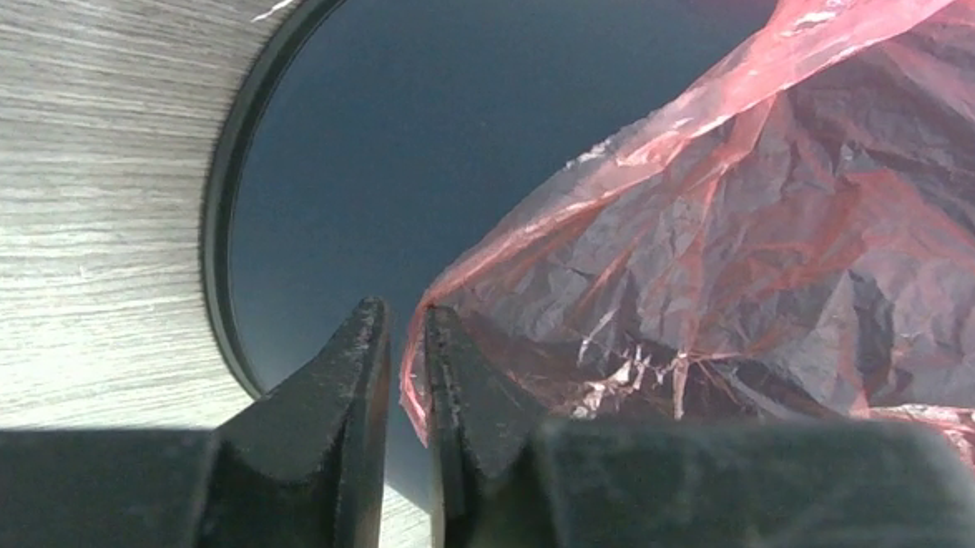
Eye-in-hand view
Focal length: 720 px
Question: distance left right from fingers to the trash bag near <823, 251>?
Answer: Right: 3.0 in.

